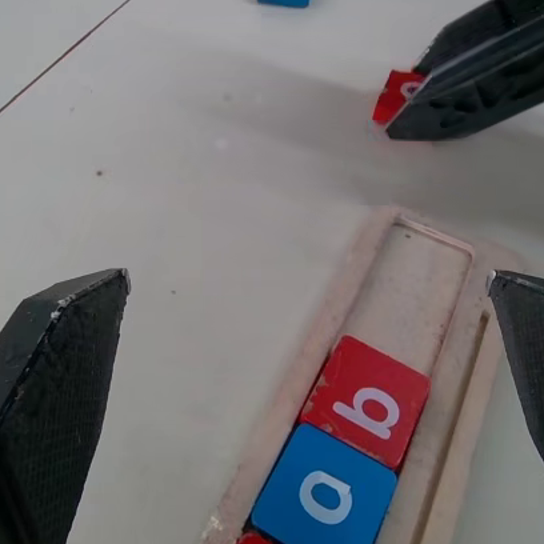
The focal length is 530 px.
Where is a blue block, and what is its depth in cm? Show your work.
Pixel: (324, 498)
Opposite edges: (273, 472), (378, 530)
Span in pixels = √((378 - 273)² + (530 - 472)²) = 120 px
Actual span ≈ 3.0 cm
Depth = focal length × actual span / span in pixels = 530 × 3.0 / 120 = 13.2 cm
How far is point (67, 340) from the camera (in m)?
0.07
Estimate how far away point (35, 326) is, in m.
0.07
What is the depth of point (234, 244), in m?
0.19
